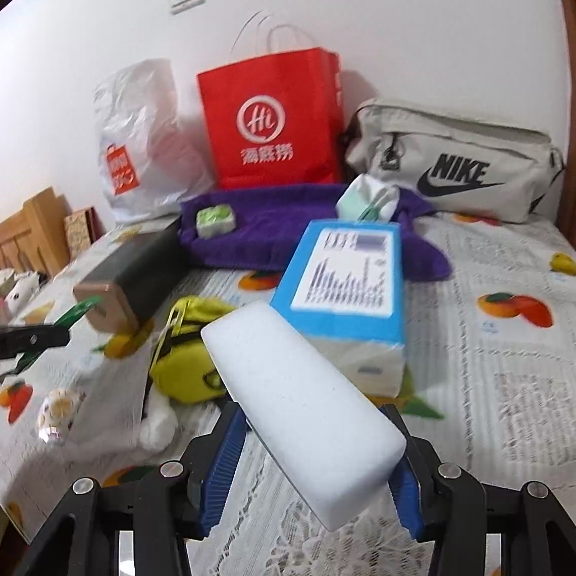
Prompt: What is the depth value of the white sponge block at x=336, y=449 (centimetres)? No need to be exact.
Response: About 8 cm from the camera.

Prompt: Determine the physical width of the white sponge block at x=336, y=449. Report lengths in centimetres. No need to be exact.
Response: That'd be about 3 cm.

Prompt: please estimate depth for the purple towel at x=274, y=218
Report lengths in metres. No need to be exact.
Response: Looks like 0.45 m.

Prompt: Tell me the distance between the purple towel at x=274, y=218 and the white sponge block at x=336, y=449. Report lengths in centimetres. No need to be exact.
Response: Best guess: 42 cm.

